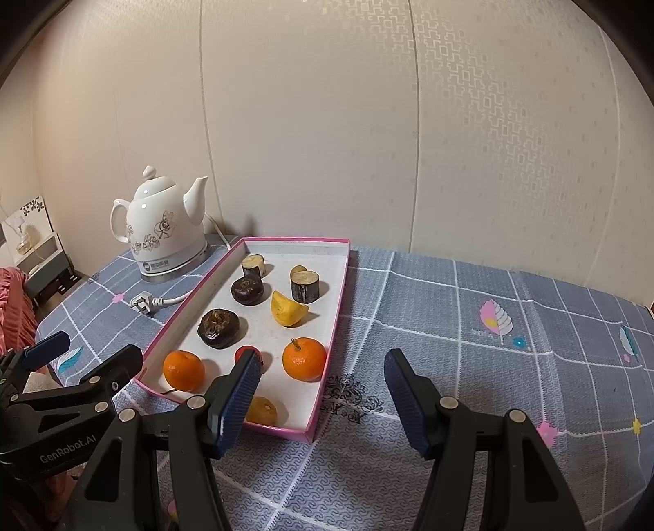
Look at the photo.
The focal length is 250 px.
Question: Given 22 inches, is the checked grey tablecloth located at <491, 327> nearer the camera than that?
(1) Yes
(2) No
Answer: (1) Yes

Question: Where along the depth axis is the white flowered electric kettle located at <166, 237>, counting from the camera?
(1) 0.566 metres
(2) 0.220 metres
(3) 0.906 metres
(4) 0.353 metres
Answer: (4) 0.353 metres

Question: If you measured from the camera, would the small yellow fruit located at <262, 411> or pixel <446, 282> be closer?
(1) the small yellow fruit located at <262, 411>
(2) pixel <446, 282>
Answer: (1) the small yellow fruit located at <262, 411>

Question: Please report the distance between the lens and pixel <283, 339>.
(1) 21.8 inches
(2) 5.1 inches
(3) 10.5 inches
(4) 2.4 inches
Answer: (3) 10.5 inches

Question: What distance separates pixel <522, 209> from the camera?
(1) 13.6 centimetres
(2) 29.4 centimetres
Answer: (2) 29.4 centimetres

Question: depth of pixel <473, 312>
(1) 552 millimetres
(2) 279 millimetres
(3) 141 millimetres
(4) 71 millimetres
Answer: (2) 279 millimetres

